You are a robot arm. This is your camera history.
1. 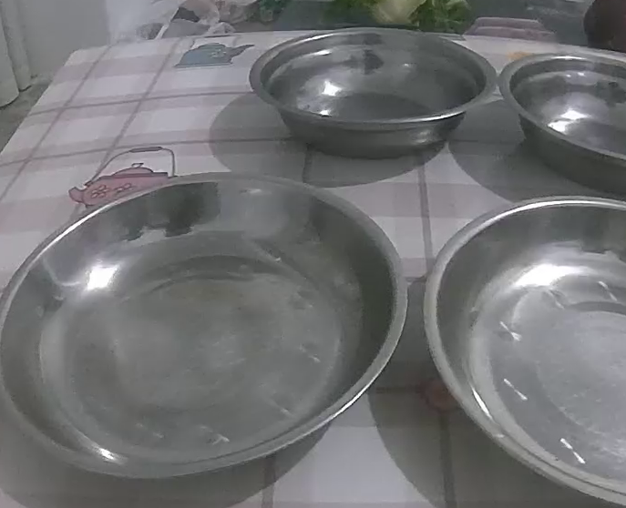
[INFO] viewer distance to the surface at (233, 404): 0.30 metres
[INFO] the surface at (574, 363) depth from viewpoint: 0.31 metres
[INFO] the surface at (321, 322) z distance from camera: 0.34 metres
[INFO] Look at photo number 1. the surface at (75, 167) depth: 0.48 metres
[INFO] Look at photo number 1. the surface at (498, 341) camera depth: 0.31 metres
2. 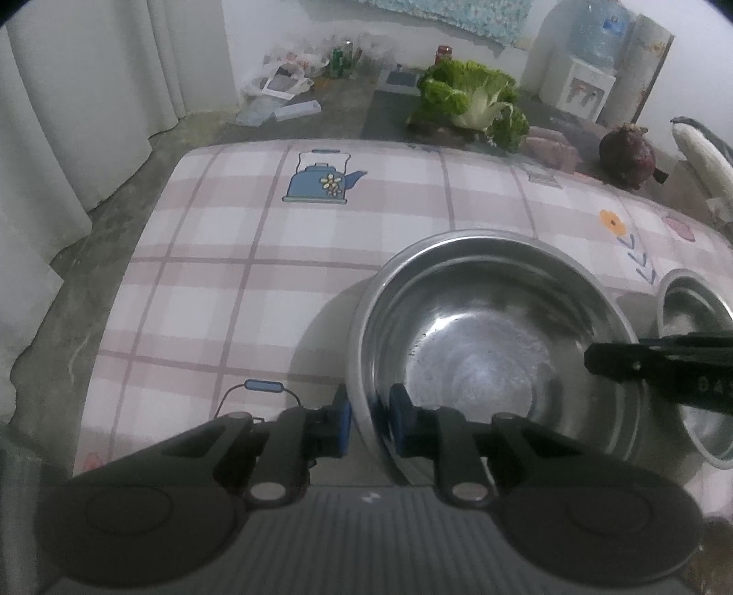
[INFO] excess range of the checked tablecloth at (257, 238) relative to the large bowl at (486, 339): 0.05 metres
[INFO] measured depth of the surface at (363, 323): 0.15 metres
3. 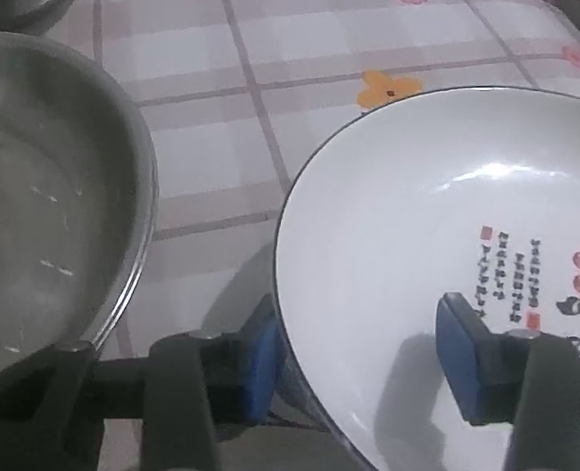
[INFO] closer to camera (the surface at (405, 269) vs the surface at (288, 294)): the surface at (288, 294)
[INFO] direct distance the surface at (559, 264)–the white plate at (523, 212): 0.02 metres
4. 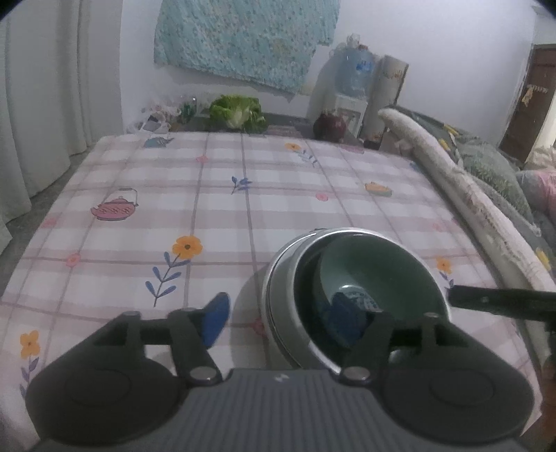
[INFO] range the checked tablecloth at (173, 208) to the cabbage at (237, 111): 0.44 metres
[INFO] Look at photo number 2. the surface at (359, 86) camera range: 1.32 metres
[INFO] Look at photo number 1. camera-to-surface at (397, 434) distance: 0.28 metres
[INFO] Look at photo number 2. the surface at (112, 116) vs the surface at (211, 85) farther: the surface at (211, 85)
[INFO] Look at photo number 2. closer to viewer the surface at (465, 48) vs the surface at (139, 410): the surface at (139, 410)
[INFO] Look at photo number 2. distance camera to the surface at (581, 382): 0.17 metres
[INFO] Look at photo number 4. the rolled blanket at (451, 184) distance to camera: 0.53 metres
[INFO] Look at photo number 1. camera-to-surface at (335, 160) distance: 0.45 metres
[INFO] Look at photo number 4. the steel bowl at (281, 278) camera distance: 0.22 metres
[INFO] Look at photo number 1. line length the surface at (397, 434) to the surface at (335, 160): 0.22 metres
